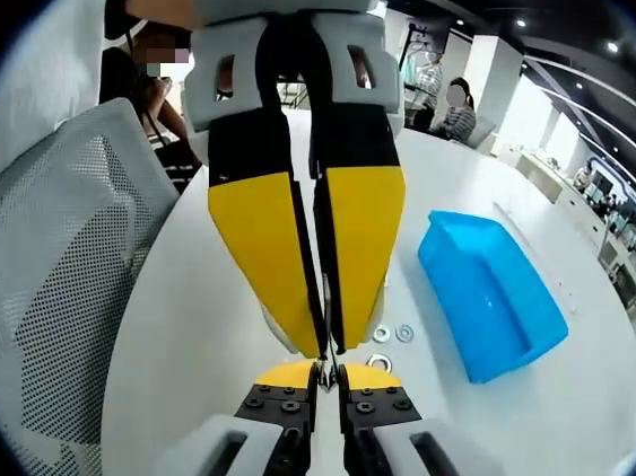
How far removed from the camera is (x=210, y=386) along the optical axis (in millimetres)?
119

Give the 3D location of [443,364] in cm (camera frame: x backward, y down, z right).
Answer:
(-14.8, 9.8, 9.8)

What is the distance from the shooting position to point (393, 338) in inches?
6.46

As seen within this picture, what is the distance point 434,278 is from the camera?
20.6 centimetres

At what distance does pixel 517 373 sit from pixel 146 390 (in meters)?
0.31

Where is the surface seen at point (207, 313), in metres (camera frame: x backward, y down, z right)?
(-0.159, 0.055, -0.084)

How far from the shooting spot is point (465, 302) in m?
0.16

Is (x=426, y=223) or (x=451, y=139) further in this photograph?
(x=451, y=139)

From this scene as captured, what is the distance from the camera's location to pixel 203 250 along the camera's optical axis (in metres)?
0.20

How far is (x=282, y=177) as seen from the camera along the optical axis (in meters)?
0.05

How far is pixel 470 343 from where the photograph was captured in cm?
14.6

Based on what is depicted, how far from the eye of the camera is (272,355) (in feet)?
0.47

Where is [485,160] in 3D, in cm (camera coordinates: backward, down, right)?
(-68.7, -29.9, 60.6)

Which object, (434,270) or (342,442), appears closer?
(342,442)

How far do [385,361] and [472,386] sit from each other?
0.269 feet

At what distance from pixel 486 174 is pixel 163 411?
80.7 cm

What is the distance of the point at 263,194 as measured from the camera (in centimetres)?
5.3

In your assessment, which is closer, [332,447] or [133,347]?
[332,447]

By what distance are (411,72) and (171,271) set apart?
6.574 feet

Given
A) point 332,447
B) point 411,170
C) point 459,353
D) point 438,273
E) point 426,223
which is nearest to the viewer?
point 332,447

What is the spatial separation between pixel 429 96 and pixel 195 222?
2553 millimetres

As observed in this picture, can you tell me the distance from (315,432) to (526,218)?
59.9cm

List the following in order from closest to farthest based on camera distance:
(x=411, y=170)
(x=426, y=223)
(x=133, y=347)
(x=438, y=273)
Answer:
(x=133, y=347), (x=438, y=273), (x=426, y=223), (x=411, y=170)
